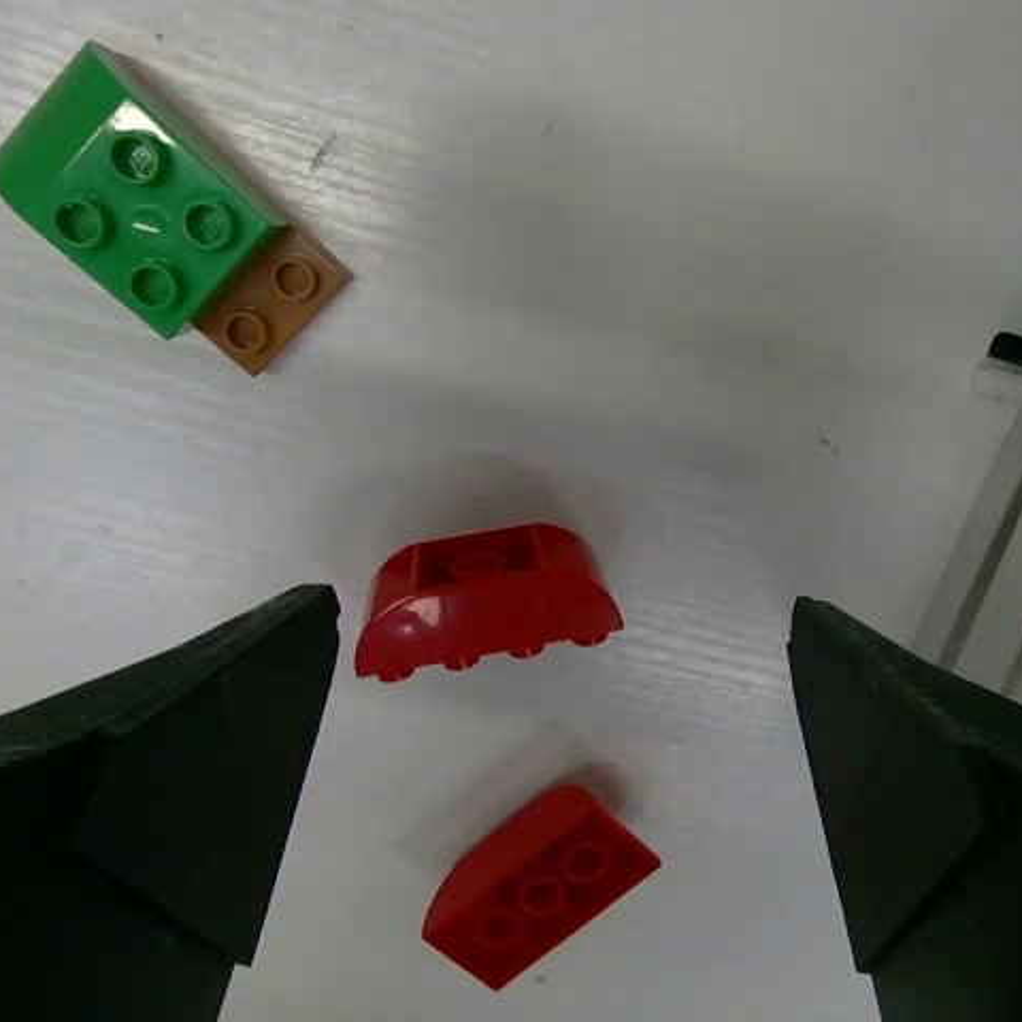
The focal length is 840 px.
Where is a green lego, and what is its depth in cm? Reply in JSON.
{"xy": [103, 169], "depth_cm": 15.2}
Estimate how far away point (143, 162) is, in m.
0.152
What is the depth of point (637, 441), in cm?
21.5
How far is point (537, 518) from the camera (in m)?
0.218
